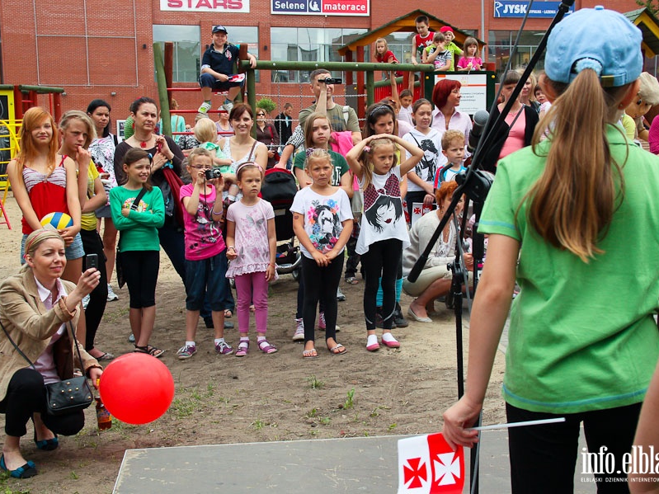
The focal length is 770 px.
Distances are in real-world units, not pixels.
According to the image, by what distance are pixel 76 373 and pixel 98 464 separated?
1.77 feet

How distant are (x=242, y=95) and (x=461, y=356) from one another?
7.82m

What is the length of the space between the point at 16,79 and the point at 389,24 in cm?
2774

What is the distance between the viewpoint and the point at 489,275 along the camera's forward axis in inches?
75.4

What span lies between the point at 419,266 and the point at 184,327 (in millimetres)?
4973

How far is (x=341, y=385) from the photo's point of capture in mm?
5499

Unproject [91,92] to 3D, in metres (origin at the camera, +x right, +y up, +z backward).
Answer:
(-11.41, 7.38, -36.95)

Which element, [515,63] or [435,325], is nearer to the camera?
[435,325]

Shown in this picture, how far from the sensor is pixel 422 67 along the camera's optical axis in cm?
1073

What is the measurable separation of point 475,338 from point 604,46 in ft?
2.61

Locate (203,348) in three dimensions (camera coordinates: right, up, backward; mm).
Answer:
(-1088, -875, -6641)

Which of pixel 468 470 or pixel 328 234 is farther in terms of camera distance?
pixel 328 234

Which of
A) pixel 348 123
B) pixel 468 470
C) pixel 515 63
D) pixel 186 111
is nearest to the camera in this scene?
pixel 468 470

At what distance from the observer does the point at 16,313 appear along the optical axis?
4.13 m

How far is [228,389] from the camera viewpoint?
552cm

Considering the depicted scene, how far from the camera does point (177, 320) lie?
7695mm

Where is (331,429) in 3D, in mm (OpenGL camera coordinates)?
(10, -1111, -4684)

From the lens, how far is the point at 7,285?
13.8 feet

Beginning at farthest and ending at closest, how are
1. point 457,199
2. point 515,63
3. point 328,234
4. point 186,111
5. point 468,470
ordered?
point 515,63 → point 186,111 → point 328,234 → point 468,470 → point 457,199

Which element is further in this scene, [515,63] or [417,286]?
[515,63]

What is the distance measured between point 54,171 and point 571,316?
472 cm

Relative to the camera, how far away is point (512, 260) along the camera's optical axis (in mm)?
1920

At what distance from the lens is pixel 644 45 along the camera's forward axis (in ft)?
53.3
